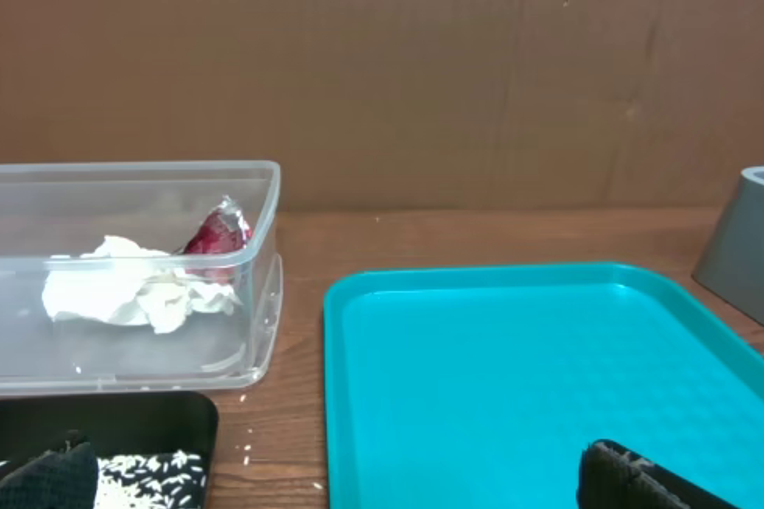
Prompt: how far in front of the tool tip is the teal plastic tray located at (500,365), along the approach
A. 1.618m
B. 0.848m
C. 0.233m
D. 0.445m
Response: C.

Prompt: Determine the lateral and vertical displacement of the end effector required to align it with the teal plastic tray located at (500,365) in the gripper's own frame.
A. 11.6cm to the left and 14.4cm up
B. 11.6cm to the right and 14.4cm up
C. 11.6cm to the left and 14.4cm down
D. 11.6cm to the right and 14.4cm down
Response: D.

